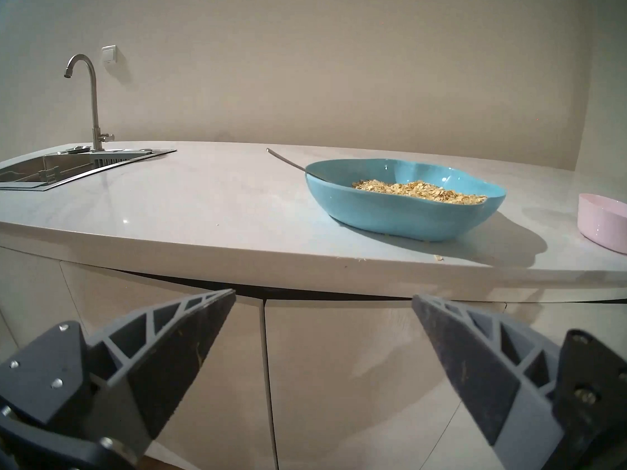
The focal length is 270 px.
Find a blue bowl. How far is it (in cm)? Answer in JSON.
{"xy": [388, 214], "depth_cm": 25.3}
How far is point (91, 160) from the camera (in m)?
0.72
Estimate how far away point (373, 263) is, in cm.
23.8
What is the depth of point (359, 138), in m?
1.17
